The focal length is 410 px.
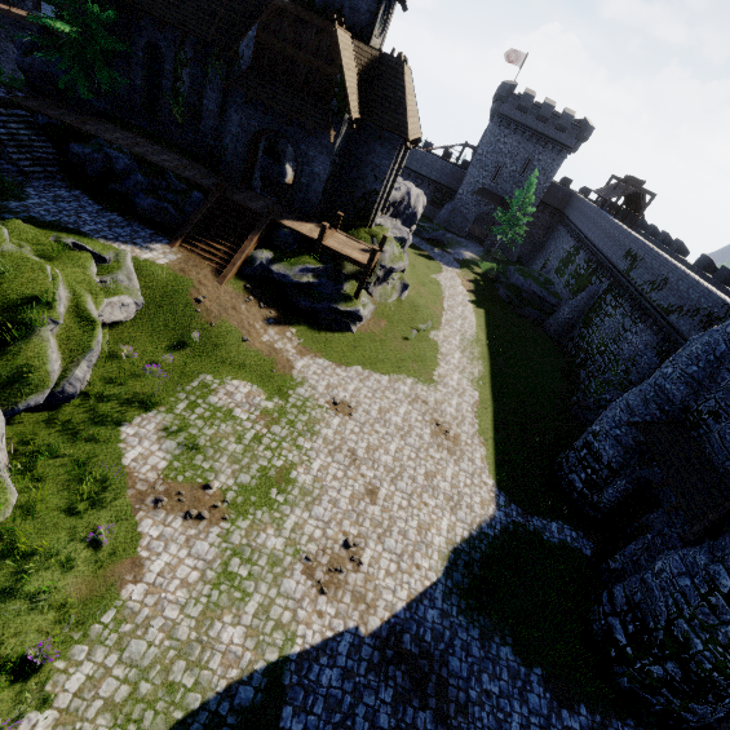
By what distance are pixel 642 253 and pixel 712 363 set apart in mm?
17866

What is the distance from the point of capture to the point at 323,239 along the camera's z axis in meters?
23.0

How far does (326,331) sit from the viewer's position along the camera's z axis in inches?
923

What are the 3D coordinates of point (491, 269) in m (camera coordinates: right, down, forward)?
(13.88, -10.43, 45.43)

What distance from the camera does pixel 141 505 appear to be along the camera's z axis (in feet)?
39.9

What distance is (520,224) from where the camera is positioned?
47813mm

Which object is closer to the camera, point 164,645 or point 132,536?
point 164,645

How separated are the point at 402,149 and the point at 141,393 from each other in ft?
66.8

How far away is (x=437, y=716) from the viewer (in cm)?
1076

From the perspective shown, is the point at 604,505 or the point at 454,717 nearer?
the point at 454,717

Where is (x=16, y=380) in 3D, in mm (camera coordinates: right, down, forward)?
(-10447, 476, 12535)

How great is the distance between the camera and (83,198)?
69.4ft

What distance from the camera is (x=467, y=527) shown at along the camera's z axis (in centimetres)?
1634

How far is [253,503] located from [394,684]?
663 cm

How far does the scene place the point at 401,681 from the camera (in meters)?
11.1

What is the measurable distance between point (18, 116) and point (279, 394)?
19.7 metres

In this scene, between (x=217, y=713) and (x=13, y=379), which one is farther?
(x=13, y=379)

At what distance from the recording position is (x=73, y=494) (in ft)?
38.2

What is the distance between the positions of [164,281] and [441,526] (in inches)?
627

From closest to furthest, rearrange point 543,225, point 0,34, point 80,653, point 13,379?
point 80,653 → point 13,379 → point 0,34 → point 543,225

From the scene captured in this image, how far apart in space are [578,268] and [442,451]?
33.2 metres

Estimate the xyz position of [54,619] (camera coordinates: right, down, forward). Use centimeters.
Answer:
(-707, 581, 934)

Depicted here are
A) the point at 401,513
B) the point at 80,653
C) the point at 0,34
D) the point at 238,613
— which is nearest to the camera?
the point at 80,653
